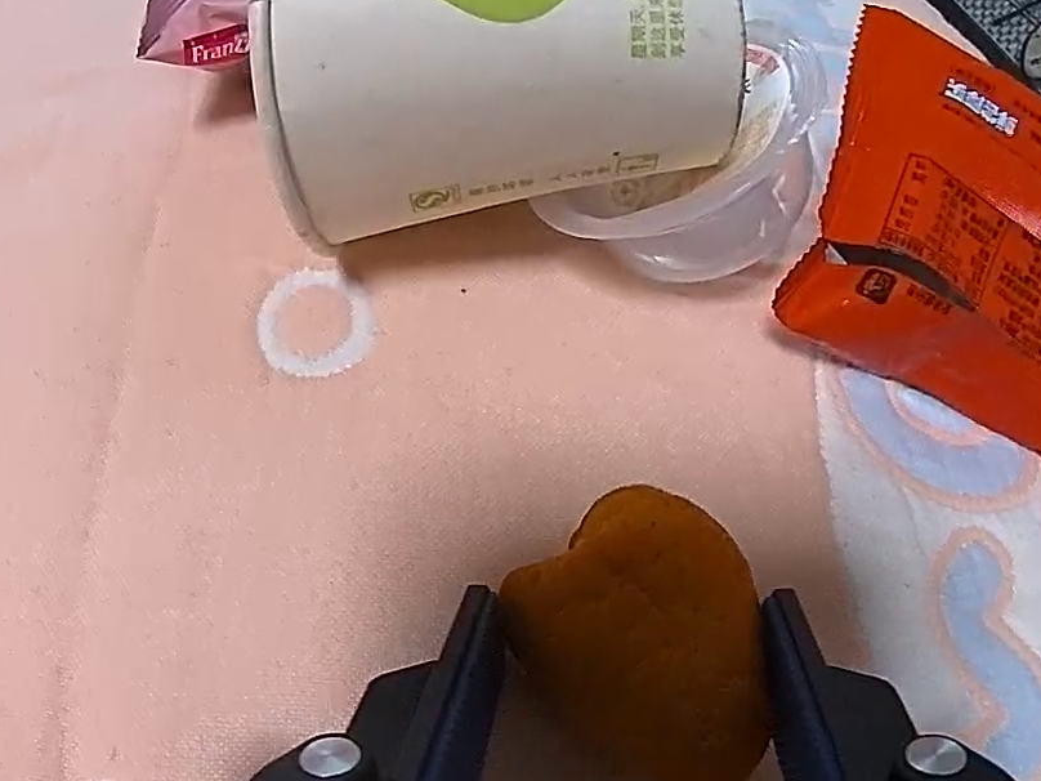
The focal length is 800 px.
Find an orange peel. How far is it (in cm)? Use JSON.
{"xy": [647, 643], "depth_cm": 10.9}
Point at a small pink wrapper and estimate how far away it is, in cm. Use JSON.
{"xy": [195, 26], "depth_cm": 15.4}
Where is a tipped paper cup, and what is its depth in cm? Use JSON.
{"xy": [482, 75], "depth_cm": 11.6}
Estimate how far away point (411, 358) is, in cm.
15.5
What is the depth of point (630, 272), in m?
0.18
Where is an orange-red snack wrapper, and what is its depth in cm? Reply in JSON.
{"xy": [990, 240], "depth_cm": 16.3}
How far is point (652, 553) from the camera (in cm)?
11.4
